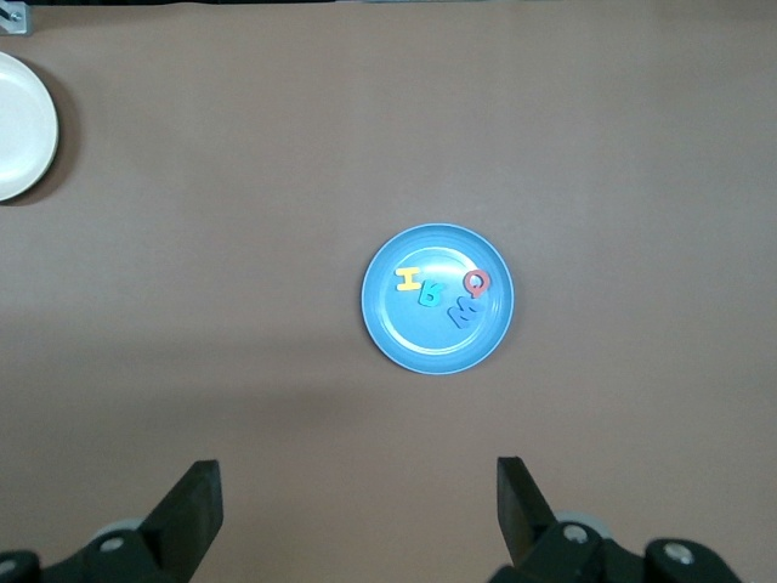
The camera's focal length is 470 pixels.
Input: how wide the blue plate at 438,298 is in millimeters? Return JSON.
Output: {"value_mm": 197}
